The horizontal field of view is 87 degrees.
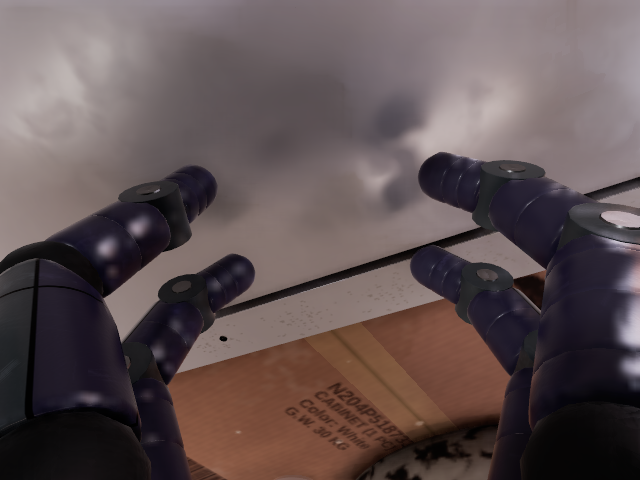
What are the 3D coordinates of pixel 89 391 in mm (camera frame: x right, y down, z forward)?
(-33, 22, 49)

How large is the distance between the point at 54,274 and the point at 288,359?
0.755ft

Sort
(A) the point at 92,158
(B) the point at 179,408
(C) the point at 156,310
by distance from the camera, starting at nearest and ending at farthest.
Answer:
1. (C) the point at 156,310
2. (A) the point at 92,158
3. (B) the point at 179,408

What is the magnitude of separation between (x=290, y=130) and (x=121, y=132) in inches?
3.51

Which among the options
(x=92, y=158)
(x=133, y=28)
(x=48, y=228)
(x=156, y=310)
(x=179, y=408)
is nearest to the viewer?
(x=156, y=310)

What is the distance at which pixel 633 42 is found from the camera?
0.505 feet

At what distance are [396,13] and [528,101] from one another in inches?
3.08

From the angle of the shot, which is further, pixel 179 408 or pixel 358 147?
pixel 179 408

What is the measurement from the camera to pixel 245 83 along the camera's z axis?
0.541ft

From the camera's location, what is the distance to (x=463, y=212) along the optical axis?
0.20 metres

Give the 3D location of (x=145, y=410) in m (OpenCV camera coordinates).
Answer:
(-0.048, 0.047, 0.092)

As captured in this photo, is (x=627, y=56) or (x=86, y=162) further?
(x=86, y=162)

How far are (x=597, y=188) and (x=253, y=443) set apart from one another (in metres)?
0.36

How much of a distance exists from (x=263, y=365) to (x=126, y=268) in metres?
0.21

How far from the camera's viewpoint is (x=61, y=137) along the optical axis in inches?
7.07

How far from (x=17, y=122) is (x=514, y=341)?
0.25 meters

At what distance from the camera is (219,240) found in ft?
0.69

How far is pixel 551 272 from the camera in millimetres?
75

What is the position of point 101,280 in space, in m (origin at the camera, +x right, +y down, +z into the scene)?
(-0.058, 0.011, 0.090)

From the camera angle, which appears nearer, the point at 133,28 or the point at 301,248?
the point at 133,28

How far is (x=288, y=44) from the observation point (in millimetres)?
156

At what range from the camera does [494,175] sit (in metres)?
0.11

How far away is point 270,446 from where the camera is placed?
0.35 meters
